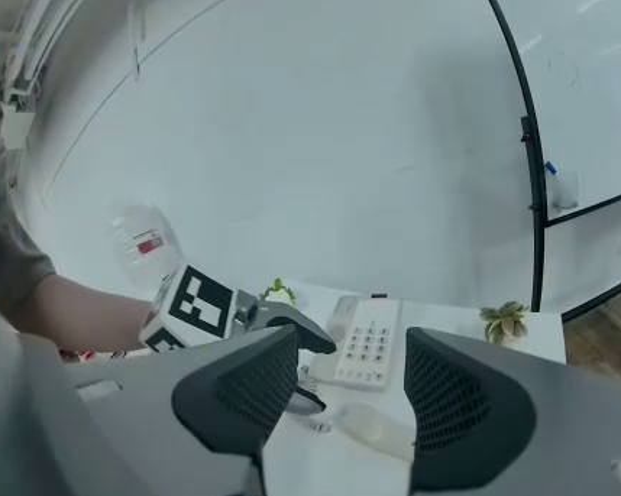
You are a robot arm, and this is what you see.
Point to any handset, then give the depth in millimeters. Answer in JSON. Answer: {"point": [371, 427], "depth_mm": 277}
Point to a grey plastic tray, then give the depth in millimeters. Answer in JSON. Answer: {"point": null, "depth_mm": null}
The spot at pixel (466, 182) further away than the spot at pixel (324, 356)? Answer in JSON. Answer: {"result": true}
